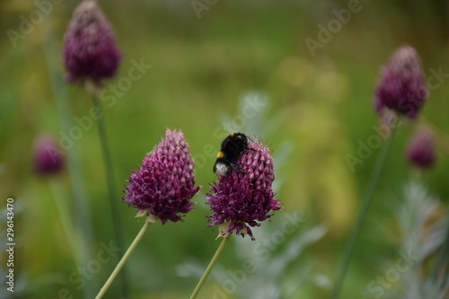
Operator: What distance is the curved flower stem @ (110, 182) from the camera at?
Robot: 0.417 m
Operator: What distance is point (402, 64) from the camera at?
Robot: 0.432 m
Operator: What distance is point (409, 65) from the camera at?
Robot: 0.432 m
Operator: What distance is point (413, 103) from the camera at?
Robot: 0.427 m
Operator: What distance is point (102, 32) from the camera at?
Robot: 0.412 m
